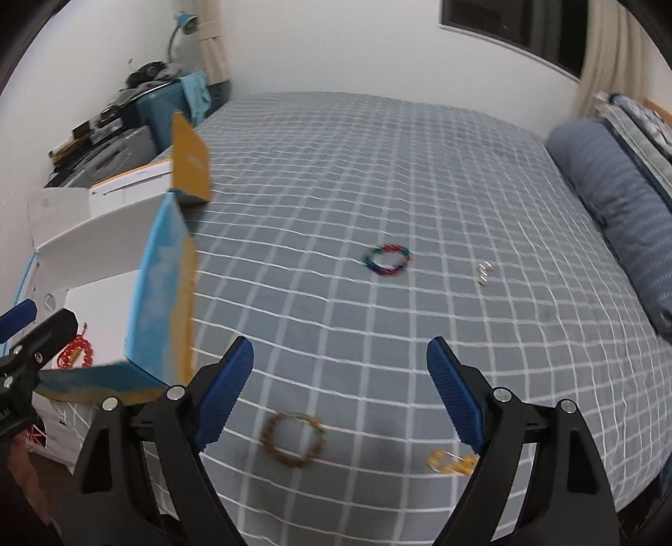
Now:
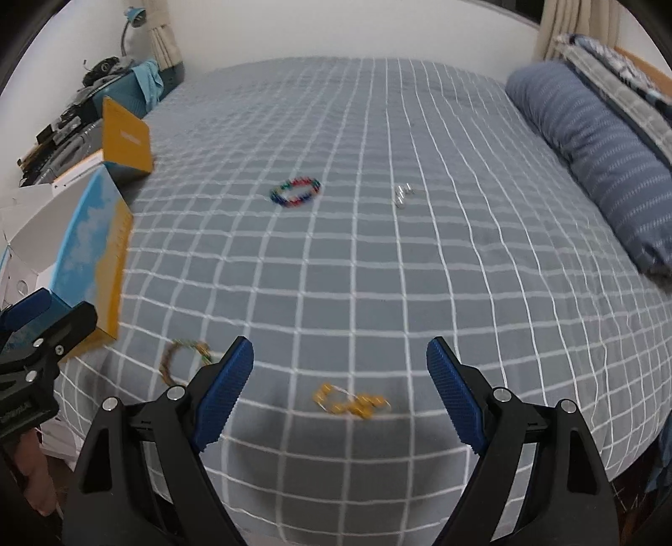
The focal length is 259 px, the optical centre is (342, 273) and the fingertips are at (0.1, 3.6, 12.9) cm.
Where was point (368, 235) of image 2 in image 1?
[463, 315]
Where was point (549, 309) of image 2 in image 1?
[589, 376]
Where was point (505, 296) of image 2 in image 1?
[561, 368]
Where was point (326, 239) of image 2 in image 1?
[428, 316]
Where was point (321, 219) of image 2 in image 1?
[419, 294]
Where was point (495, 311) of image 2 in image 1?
[554, 382]
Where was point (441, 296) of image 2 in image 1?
[518, 372]
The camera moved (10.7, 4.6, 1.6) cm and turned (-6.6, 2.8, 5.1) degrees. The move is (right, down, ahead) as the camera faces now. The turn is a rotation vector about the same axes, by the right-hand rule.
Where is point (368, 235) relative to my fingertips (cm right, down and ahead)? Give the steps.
Same point in image 1: (463, 315)
Lens distortion: too large to triangulate
Estimated depth ≈ 28.7 cm
Right of the camera = (x - centre x) · depth / focal length = (368 - 342) · 28.7 / 259 = 2.9 cm
Down from the camera = (y - centre y) · depth / focal length = (235 - 273) · 28.7 / 259 = -4.2 cm
Offset = (right, down, depth) - fingertips = (2.9, -4.2, 28.7) - (0.1, 3.6, 12.9) = (2.8, -7.8, 15.8) cm
Between the fingers? no
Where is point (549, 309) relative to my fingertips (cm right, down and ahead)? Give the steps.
Same point in image 1: (589, 376)
Lens distortion: too large to triangulate
Estimated depth ≈ 22.9 cm
Right of the camera ≈ 24.2 cm
Down from the camera ≈ 4.2 cm
Offset = (right, down, depth) - fingertips = (24.2, 4.2, 22.9) - (0.1, 3.6, 12.9) = (24.1, 0.6, 10.0) cm
Between the fingers? no
